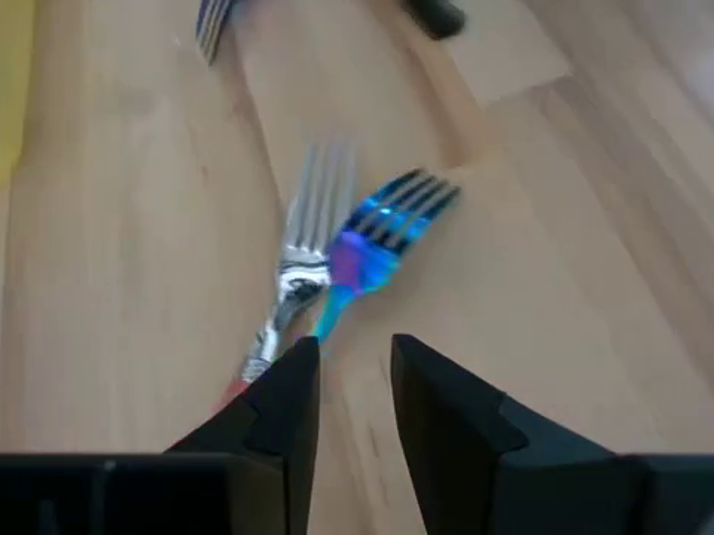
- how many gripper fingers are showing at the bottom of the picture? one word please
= two
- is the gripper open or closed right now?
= the gripper is open, with a gap between its fingers.
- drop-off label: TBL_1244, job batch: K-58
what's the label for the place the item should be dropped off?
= it's TBL_1244
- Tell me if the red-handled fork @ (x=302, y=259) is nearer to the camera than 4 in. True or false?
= False
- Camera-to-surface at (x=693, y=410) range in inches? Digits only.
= 5.9
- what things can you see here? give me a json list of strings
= ["silver fork with a reddish handle", "shiny blue and purple fork", "dark bluish fork partly in view", "yellow object at the left edge", "dark object at the top edge", "wooden surface", "black gripper"]
